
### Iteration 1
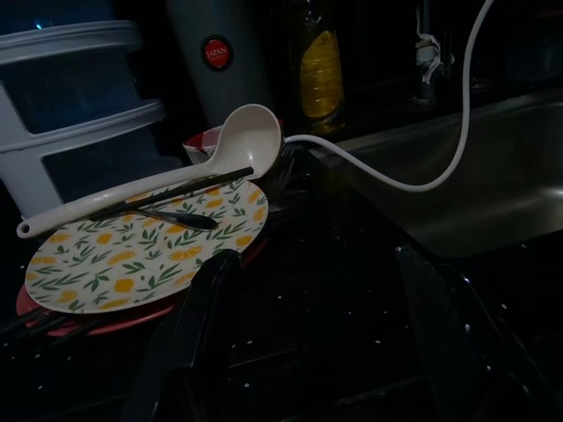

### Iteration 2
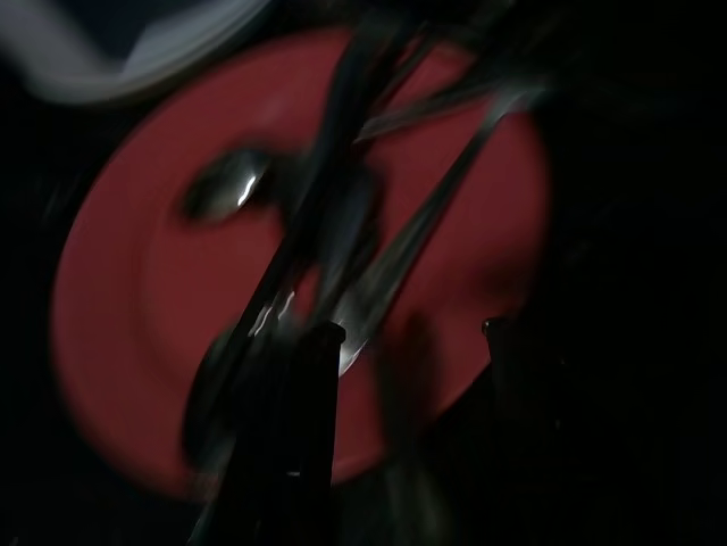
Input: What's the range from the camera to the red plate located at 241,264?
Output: 21.0cm
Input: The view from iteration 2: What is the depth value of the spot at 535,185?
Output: 17.2cm
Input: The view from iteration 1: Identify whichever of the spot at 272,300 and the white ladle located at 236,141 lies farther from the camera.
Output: The white ladle located at 236,141
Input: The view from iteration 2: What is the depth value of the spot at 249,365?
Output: 15.8cm
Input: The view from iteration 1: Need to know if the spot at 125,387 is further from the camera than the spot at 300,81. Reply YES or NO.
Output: NO
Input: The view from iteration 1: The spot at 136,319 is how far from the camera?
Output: 22.5cm
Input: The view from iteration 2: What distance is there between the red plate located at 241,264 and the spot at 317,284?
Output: 6.1cm
